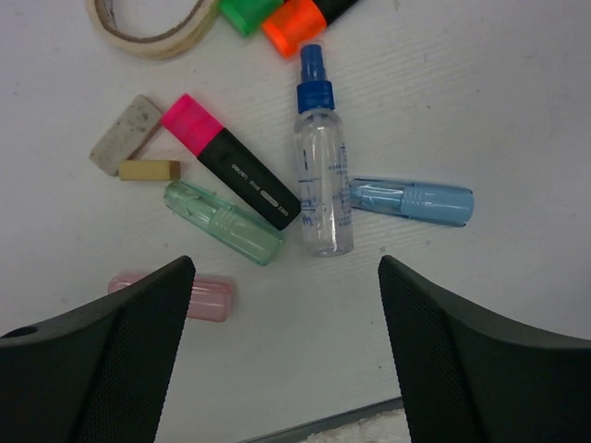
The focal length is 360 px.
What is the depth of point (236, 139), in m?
0.232
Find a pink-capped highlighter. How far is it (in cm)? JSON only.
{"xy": [216, 148], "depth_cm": 22.5}
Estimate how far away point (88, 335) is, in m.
0.080
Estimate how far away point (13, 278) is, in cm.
25.2
